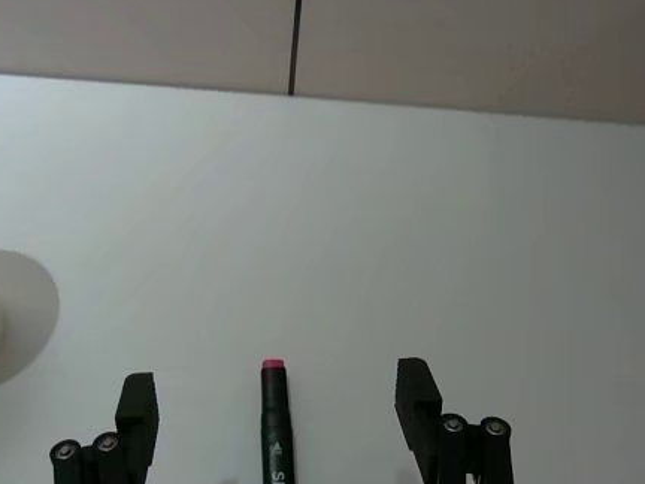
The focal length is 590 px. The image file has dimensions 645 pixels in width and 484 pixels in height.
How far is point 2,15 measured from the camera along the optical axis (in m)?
0.407

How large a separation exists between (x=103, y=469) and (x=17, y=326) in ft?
0.731

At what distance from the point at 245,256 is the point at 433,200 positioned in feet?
0.461

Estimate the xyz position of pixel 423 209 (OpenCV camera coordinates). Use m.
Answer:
(0.069, -0.023, 0.416)

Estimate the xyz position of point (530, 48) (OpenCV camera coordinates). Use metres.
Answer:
(0.148, -0.139, 0.430)

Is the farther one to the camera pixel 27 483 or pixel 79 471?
pixel 27 483

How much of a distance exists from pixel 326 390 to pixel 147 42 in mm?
286

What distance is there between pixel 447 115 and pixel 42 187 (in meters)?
0.311

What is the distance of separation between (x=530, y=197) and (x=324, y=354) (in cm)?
19.7

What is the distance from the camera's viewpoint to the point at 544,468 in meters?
0.325

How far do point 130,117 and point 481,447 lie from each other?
0.373 meters

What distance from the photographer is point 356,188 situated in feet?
1.377

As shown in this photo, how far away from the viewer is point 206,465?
298mm

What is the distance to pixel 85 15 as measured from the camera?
408mm

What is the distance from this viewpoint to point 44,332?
324mm

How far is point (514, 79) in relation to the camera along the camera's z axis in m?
0.453

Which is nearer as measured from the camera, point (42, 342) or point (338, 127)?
point (42, 342)

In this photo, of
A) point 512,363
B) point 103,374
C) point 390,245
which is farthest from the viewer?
point 390,245

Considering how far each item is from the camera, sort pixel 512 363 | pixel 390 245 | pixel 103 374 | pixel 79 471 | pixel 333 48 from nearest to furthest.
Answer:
pixel 79 471
pixel 103 374
pixel 512 363
pixel 390 245
pixel 333 48

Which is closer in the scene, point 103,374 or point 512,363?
point 103,374

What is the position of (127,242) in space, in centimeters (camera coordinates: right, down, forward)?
(-12.5, 0.1, 36.8)

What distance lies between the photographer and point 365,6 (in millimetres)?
404

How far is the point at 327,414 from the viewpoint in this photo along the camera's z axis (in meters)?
0.322
